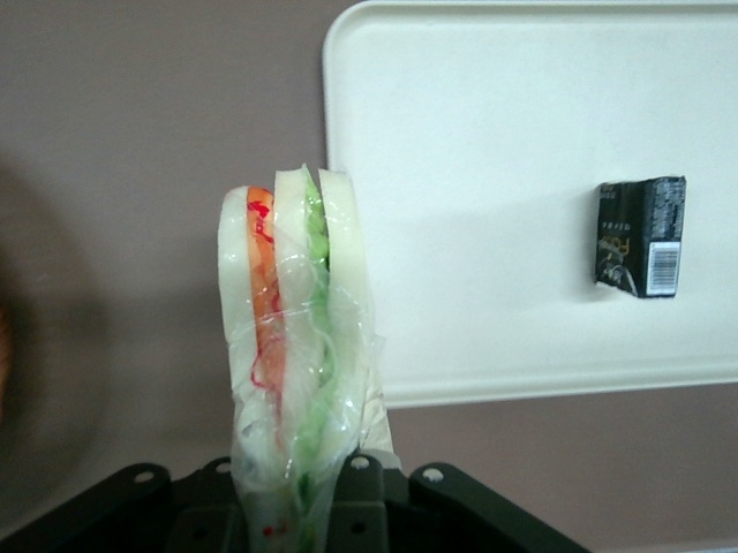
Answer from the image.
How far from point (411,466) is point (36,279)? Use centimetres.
29.2 centimetres
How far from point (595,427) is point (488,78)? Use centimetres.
27.0 centimetres
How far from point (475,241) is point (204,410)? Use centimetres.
22.7 centimetres
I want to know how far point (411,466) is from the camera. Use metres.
0.337 metres
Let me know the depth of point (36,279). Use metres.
0.295 metres
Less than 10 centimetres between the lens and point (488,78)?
No
